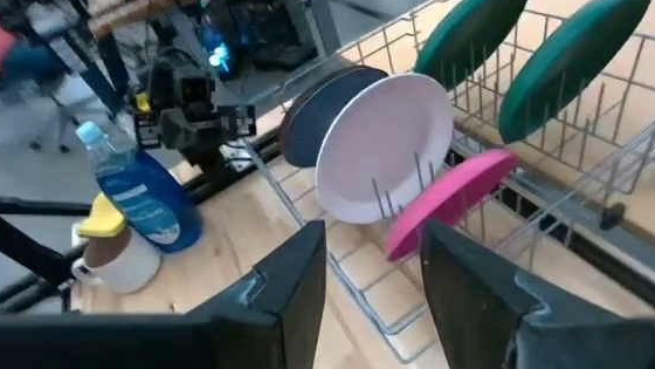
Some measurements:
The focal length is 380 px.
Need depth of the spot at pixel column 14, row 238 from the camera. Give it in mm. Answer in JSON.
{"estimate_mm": 682}
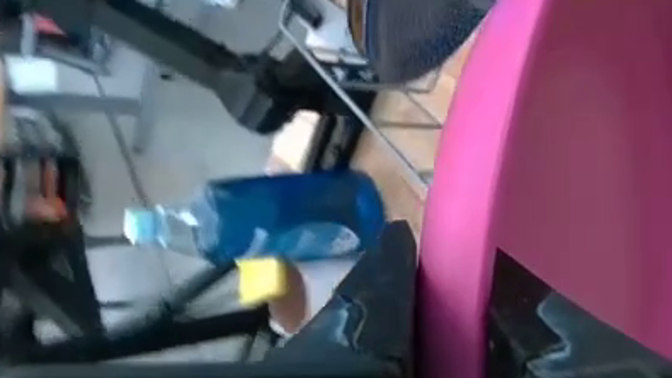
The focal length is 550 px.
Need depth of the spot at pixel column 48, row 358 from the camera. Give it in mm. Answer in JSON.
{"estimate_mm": 319}
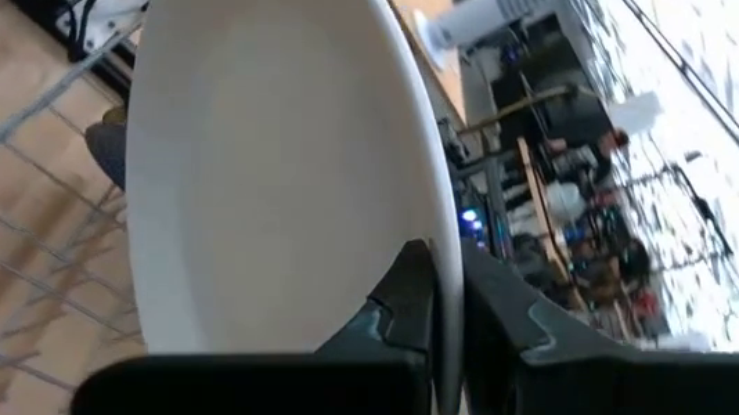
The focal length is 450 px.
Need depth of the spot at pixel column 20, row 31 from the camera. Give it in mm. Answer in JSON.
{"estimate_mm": 530}
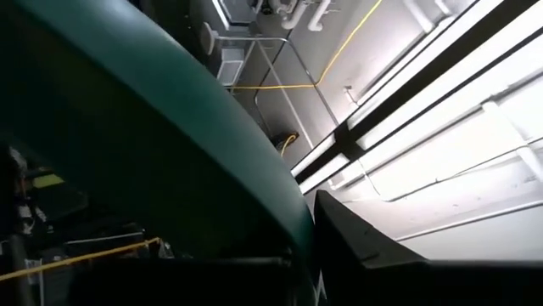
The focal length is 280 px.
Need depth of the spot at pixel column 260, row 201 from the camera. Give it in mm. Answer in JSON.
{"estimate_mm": 63}
